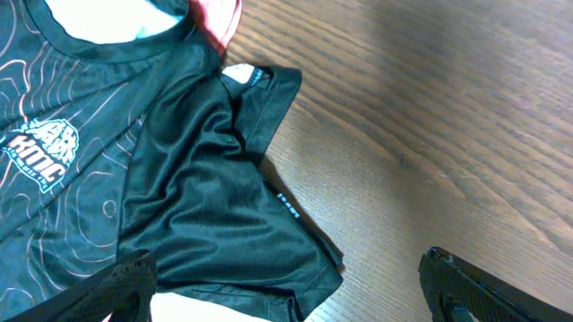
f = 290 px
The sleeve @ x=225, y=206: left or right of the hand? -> Horizontally, the sleeve @ x=225, y=206 is offset from the gripper to the left.
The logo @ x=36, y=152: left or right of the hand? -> Horizontally, the logo @ x=36, y=152 is offset from the gripper to the left.
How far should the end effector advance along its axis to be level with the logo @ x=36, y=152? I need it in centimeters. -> Counting only the direction the gripper points, the logo @ x=36, y=152 is ahead of the jaw tips by 15.4 centimeters.
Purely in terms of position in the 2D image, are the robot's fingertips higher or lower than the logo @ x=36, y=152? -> In the 2D image, the robot's fingertips appear lower than the logo @ x=36, y=152.
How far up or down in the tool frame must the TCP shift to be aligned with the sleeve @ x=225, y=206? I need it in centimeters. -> The up/down offset of the sleeve @ x=225, y=206 from the tool axis, in the tool frame, is 6.9 centimeters down.
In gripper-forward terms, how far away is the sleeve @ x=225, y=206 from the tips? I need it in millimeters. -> Counting only the direction the gripper points, the sleeve @ x=225, y=206 is ahead of the jaw tips by 132 millimeters.
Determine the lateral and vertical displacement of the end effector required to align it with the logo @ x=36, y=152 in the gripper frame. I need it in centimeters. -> To center the logo @ x=36, y=152 on the tool axis, the gripper moves 21.6 centimeters left and 2.9 centimeters down.
